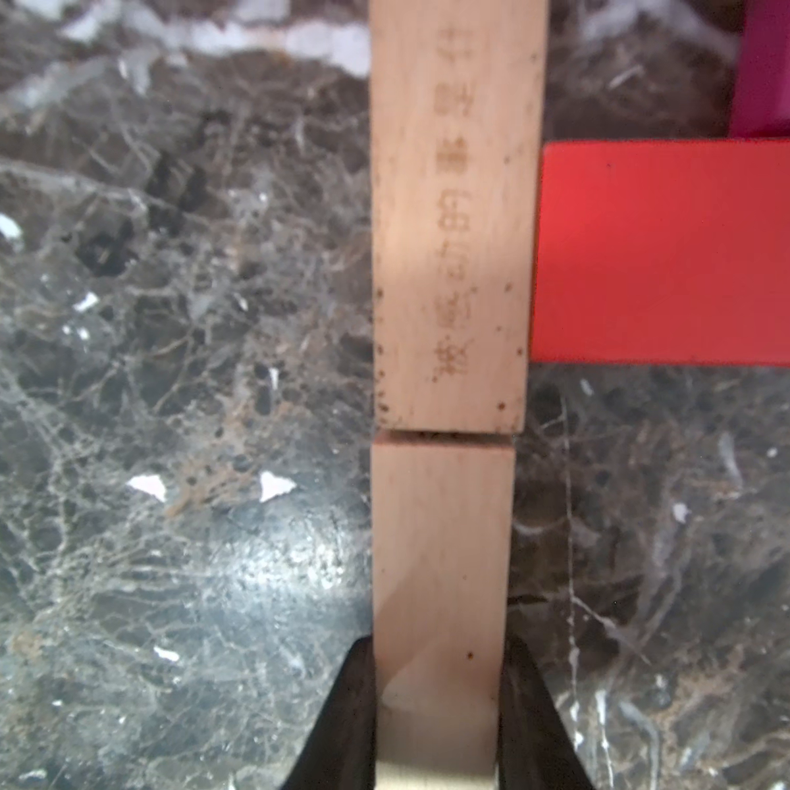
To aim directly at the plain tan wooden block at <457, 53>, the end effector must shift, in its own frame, up.
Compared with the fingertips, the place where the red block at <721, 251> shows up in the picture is higher.
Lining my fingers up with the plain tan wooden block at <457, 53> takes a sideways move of 0.3 centimeters to the right.
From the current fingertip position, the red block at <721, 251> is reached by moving 4.1 centimeters to the right, 7.8 centimeters up and 0.5 centimeters forward.
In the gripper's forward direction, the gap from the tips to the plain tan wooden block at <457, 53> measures 1.3 centimeters.
